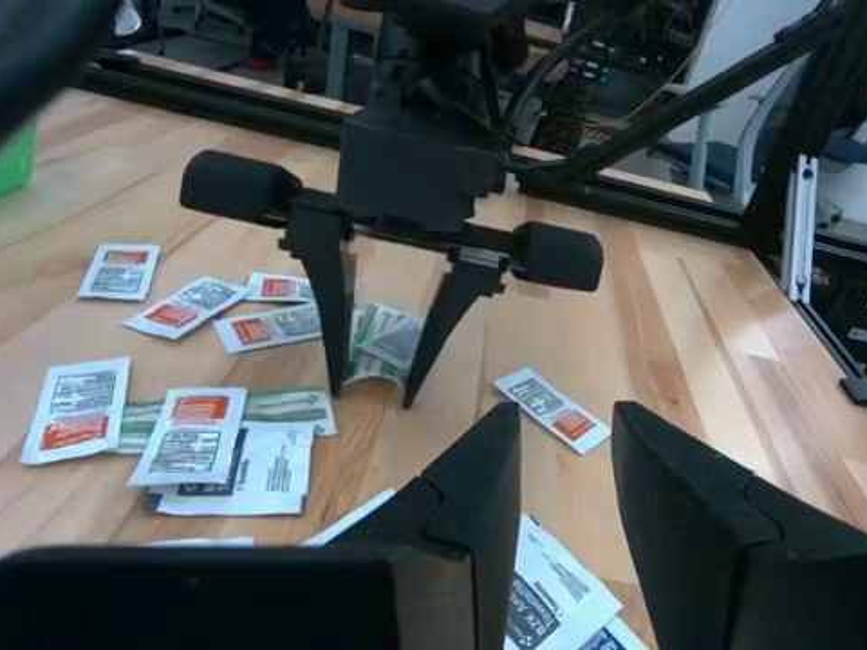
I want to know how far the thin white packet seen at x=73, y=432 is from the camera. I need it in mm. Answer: Its depth is about 232 millimetres.
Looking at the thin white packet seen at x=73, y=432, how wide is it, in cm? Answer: 3.3 centimetres wide.
